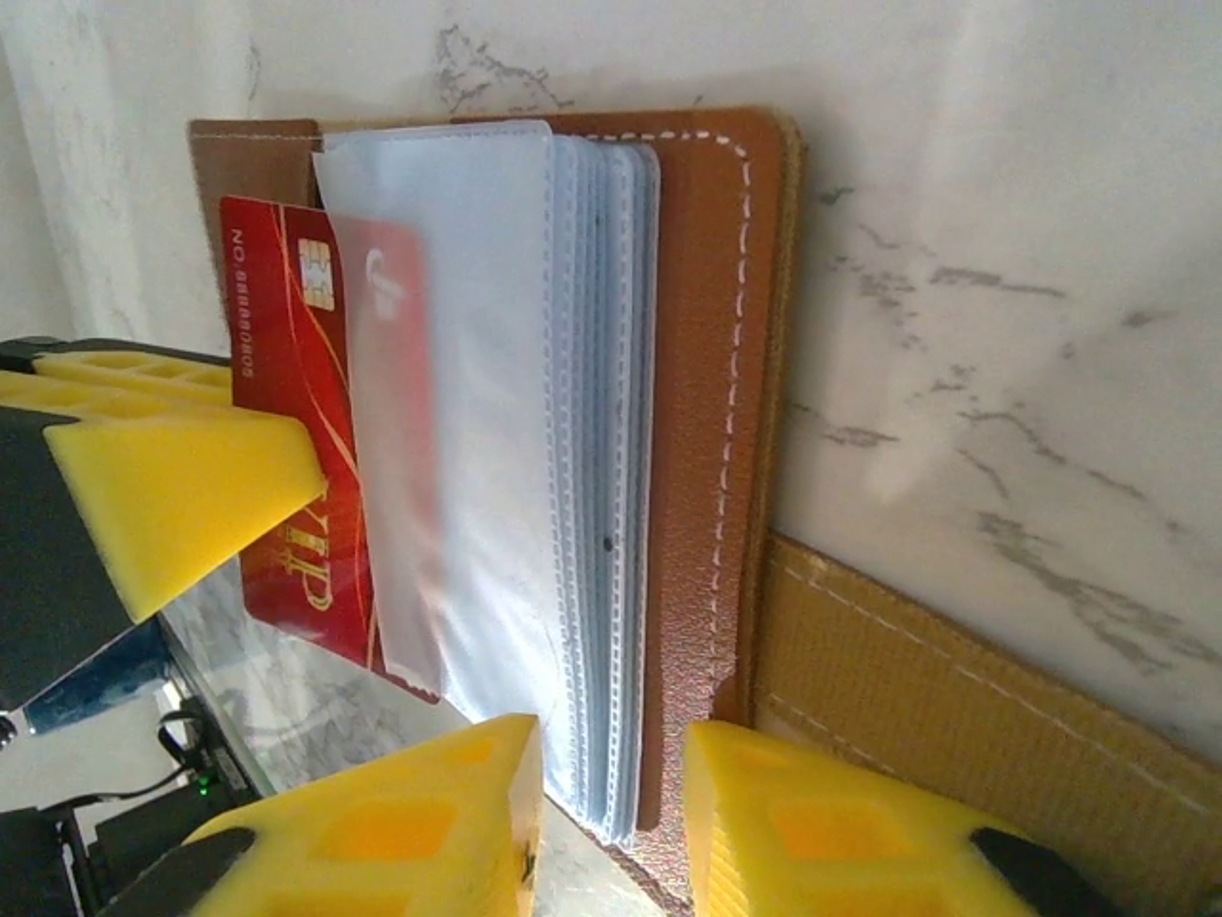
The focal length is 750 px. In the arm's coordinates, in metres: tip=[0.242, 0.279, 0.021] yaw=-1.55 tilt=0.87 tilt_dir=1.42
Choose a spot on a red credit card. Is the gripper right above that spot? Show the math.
Red credit card: pixel (308, 583)
Going straight down, the gripper lands at: (647, 737)
Offset right in the image ≈ -0.081 m
Offset up in the image ≈ -0.004 m
Image right, in the arm's axes = (cos(yaw), sin(yaw)) = (cos(-1.55), sin(-1.55)) = (0.021, -1.000)
Image up, in the arm's axes = (-sin(yaw), cos(yaw)) = (1.000, 0.021)
Move = offset right * image right + offset up * image up = -0.081 * (0.021, -1.000) + (-0.004) * (1.000, 0.021) = (-0.006, 0.081) m
Target = tip + move = (0.242, 0.279) + (-0.006, 0.081) = (0.236, 0.360) m
Distance to move = sqrt((-0.006)^2 + 0.081^2) = 0.081 m
Lined up (within 0.02 m)? 0.081 >= 0.02, so no
